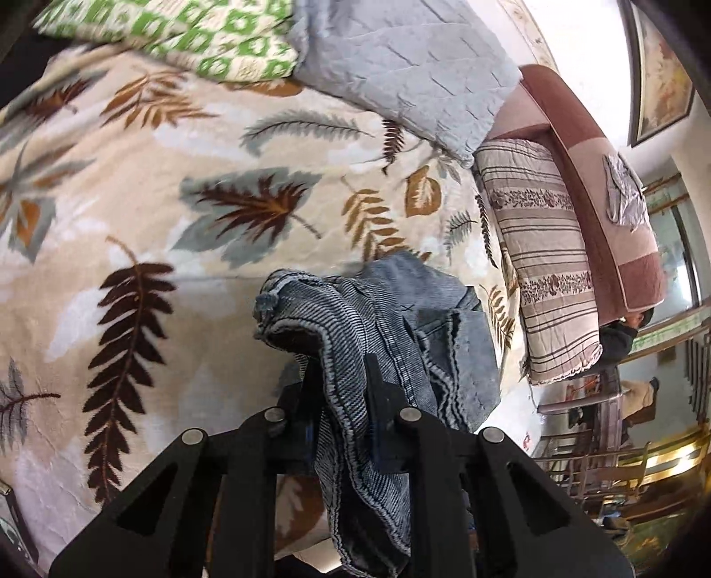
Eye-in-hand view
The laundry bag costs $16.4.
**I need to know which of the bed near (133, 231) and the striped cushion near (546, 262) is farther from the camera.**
striped cushion

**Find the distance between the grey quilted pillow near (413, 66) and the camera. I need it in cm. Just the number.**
36.9

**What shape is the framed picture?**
Rectangular

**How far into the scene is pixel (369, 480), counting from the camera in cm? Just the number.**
8.3

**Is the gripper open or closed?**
Closed on some fabric

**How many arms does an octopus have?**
Eight

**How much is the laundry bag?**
$16.4

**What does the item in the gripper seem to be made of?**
It seems to be made of denim-like fabric.

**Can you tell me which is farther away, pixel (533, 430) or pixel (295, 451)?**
pixel (533, 430)

